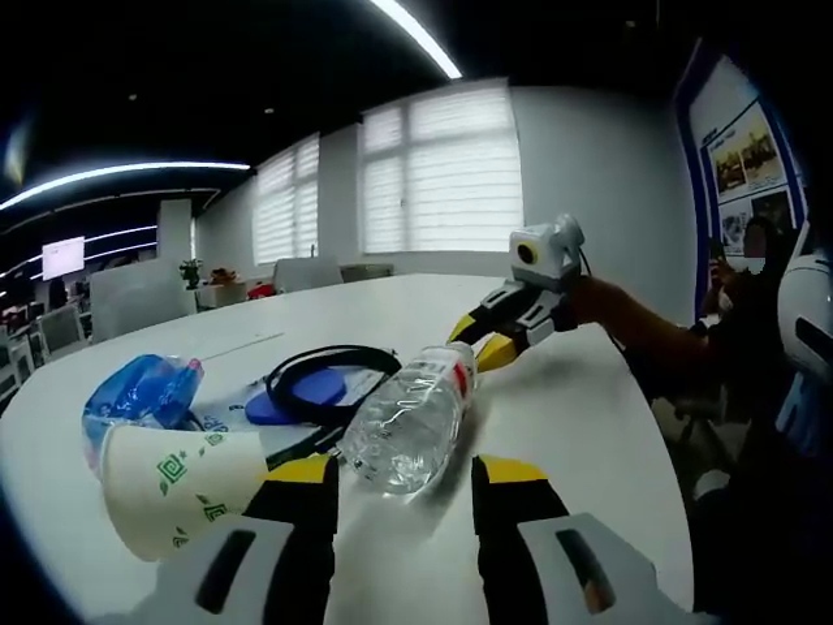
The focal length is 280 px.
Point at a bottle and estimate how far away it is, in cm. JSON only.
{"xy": [400, 436], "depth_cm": 13.1}
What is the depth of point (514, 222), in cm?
201.9
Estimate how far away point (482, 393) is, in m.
0.258
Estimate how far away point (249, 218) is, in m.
3.672
